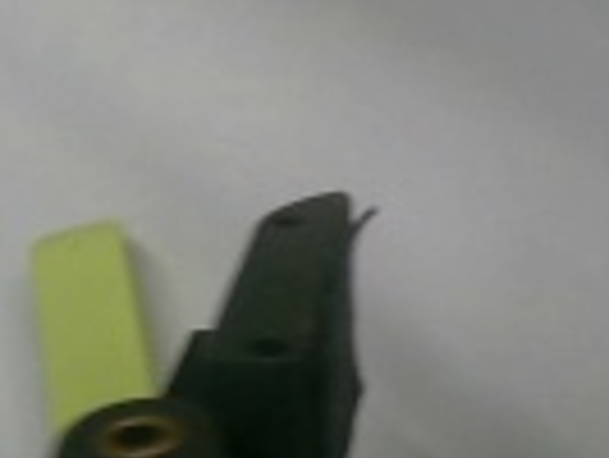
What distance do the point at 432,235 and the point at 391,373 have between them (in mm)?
26

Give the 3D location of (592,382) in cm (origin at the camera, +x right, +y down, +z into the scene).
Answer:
(4.2, 2.2, 14.2)

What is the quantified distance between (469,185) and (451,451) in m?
0.05

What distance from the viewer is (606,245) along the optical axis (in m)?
0.16

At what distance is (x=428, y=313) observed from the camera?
0.15m

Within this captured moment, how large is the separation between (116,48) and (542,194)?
8.6 cm

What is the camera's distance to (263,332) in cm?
7.8

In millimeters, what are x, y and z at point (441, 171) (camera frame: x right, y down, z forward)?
(24, -10, 169)

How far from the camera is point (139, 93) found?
0.19 m

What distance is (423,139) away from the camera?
174mm

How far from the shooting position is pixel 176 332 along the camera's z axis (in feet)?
0.50

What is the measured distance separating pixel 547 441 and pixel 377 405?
0.03 m

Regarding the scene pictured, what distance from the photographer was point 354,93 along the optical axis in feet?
0.60

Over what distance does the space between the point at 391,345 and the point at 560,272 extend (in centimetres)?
3.0

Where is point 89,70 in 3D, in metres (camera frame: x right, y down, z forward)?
(-0.039, -0.029, 0.190)

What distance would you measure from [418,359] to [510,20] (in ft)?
0.26

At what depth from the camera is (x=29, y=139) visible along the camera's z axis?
0.18 meters

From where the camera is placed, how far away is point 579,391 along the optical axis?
0.14 metres

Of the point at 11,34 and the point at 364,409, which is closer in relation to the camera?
the point at 364,409

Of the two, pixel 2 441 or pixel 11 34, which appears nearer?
pixel 2 441
